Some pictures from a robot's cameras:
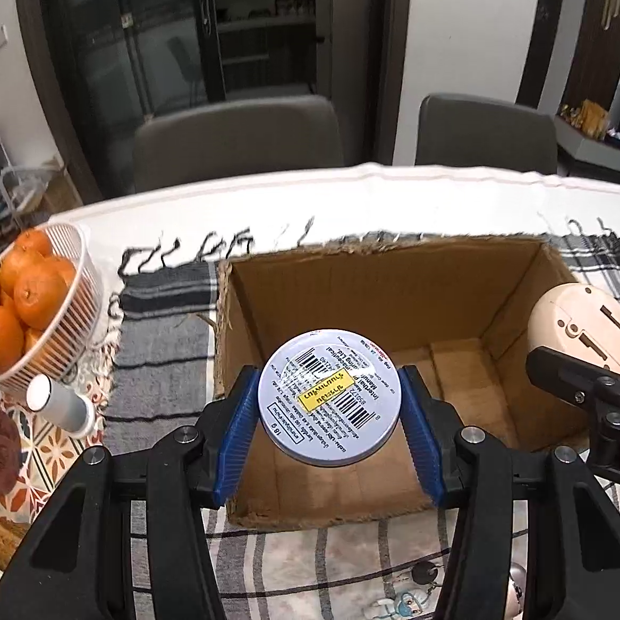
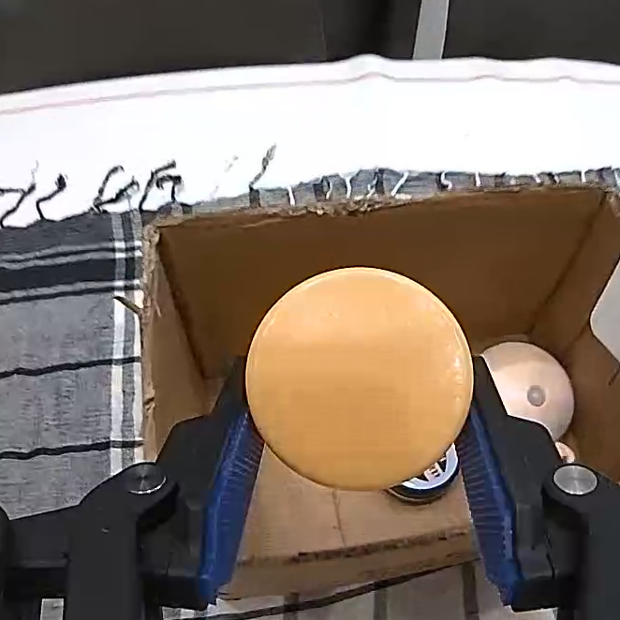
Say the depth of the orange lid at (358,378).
0.094 m
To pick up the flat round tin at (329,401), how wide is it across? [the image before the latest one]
0.047 m
